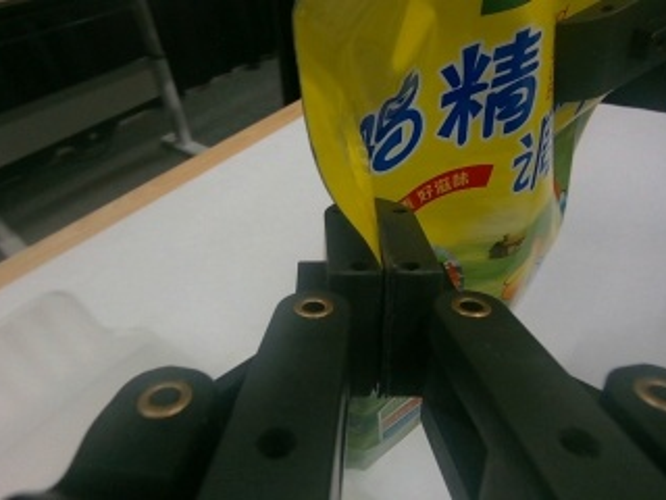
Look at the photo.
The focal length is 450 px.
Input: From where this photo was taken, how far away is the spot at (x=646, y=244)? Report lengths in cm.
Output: 34.6
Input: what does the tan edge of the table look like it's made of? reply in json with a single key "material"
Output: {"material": "wood"}
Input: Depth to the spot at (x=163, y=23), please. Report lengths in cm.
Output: 201.6
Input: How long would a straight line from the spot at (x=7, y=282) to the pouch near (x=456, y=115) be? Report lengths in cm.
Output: 43.3
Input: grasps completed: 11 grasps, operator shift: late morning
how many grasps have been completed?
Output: 11 grasps
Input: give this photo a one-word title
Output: pinched
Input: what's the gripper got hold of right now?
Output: it's pinching the edge of a yellow packet with blue chinese characters on it.
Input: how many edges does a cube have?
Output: a cube has twelve edges.
